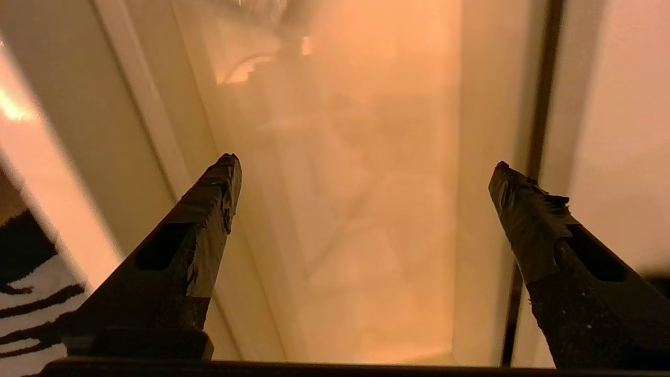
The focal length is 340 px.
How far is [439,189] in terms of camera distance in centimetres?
24.7

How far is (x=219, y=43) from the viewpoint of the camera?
192 mm

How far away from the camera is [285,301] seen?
288 millimetres

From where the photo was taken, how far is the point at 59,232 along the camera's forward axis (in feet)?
0.405

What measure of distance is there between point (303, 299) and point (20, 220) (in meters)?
0.529

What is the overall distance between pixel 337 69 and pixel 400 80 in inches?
1.57

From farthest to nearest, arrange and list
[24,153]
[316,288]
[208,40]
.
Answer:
1. [316,288]
2. [208,40]
3. [24,153]

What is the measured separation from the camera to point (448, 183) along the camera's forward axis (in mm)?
245

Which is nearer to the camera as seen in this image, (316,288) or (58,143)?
(58,143)

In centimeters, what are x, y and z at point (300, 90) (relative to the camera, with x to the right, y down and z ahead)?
(-2.2, -6.1, 20.9)

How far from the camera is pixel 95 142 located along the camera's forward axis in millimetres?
127

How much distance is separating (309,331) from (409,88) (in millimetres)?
226

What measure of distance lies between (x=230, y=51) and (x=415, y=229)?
0.590 ft

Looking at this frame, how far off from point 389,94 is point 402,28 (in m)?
0.038

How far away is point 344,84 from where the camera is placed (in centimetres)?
20.8

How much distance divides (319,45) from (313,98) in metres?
0.031

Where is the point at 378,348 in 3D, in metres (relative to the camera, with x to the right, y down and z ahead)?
(0.040, 0.155, 0.326)

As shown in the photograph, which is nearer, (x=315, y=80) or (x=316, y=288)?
(x=315, y=80)

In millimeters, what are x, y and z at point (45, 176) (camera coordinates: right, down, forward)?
(-99, -4, 114)

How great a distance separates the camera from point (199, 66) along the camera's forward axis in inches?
7.84

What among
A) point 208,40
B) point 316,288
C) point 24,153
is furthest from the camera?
point 316,288

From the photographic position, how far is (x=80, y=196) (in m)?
0.119

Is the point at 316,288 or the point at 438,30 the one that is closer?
the point at 438,30
